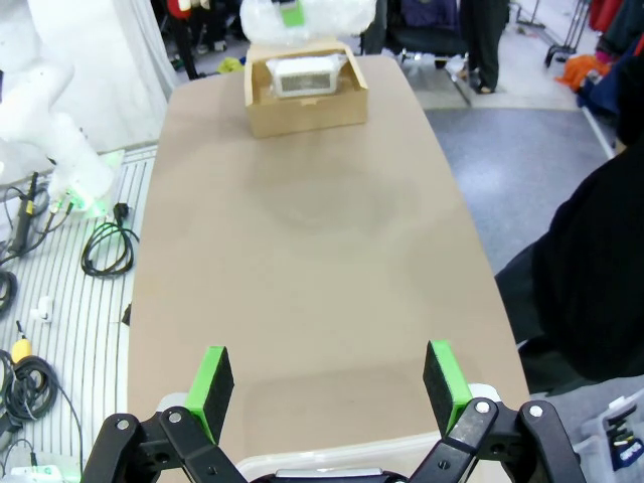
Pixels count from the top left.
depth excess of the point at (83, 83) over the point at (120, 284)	0.8 metres.
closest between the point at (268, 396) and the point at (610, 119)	The point at (268, 396).
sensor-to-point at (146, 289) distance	0.6 metres.
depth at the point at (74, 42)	1.3 metres.
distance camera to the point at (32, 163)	1.7 metres.
